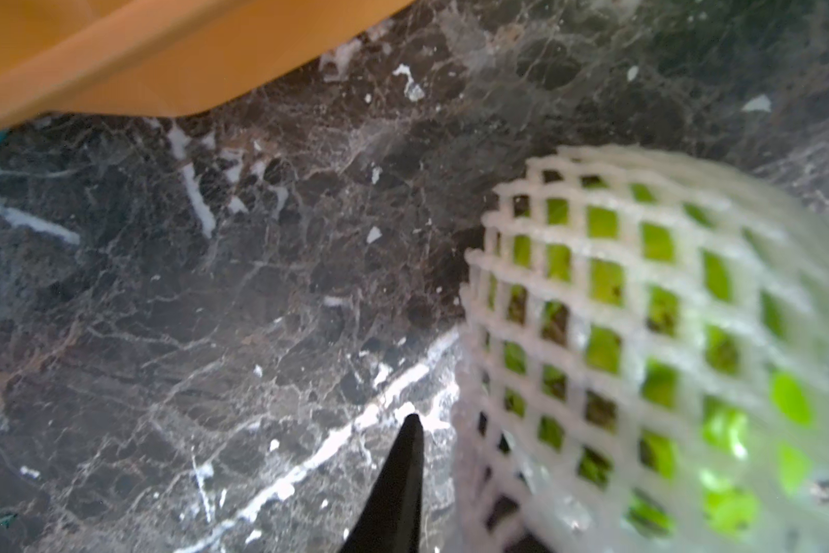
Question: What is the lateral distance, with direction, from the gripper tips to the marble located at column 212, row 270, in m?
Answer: 0.089 metres left

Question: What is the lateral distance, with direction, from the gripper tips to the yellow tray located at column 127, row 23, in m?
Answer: 0.052 metres left

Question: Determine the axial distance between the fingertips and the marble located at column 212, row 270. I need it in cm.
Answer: About 5.1 centimetres

